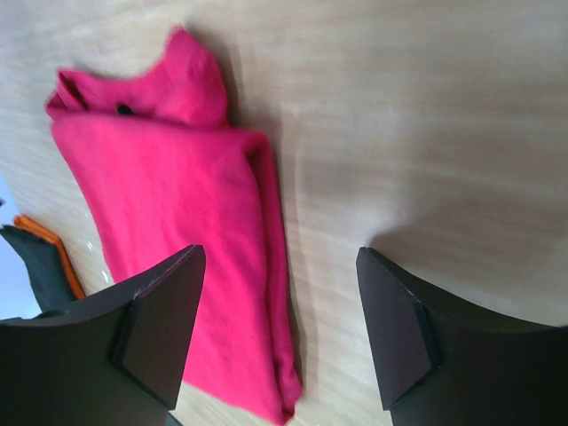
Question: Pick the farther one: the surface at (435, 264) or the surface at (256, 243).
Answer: surface at (256, 243)

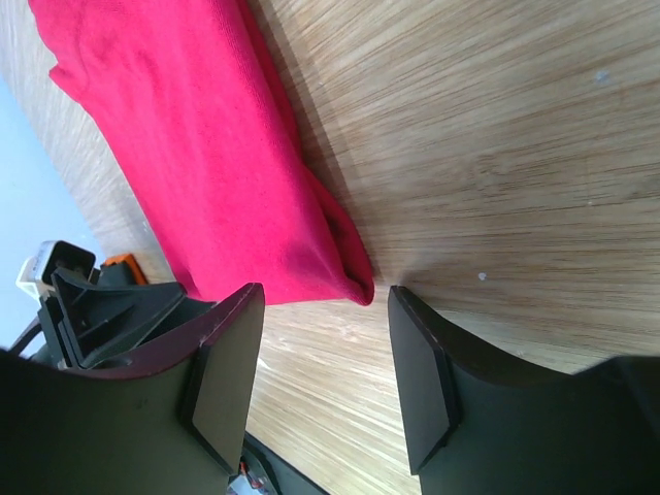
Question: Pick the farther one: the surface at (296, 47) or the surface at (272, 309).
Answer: surface at (272, 309)

